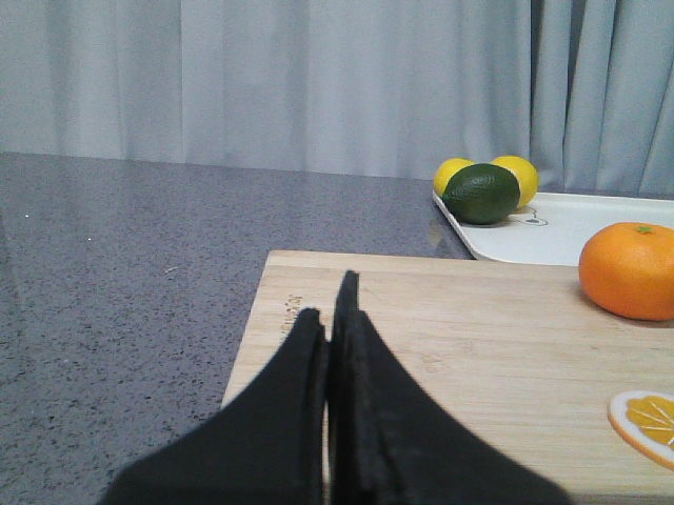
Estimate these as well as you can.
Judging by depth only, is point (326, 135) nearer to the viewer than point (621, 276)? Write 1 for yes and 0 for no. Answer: 0
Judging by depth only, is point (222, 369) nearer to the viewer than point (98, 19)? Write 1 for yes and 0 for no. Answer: 1
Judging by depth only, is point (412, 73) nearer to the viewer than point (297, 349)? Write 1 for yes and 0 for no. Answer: 0
